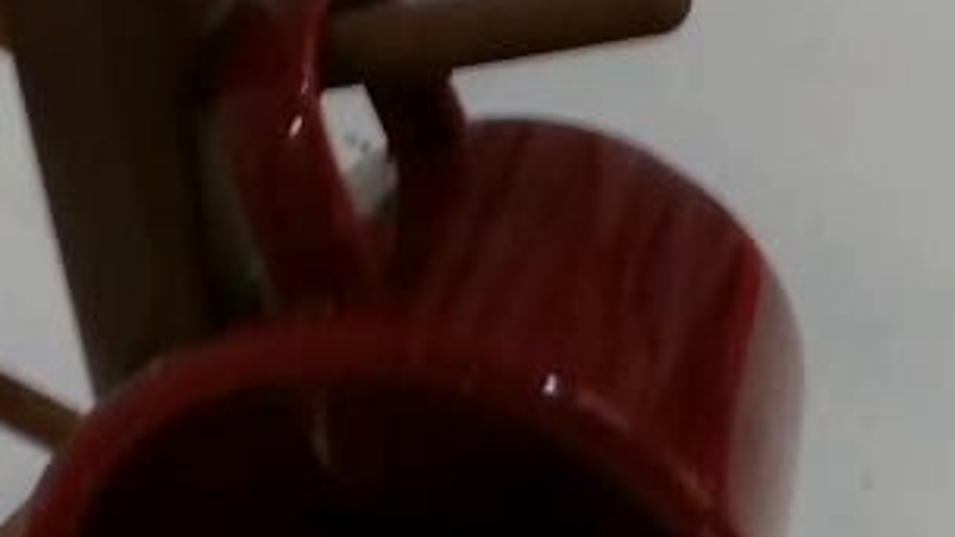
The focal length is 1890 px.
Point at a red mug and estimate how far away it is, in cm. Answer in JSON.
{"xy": [479, 475], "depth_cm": 29.4}
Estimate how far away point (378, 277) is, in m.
0.235
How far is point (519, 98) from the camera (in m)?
0.580
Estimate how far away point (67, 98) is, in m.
0.233
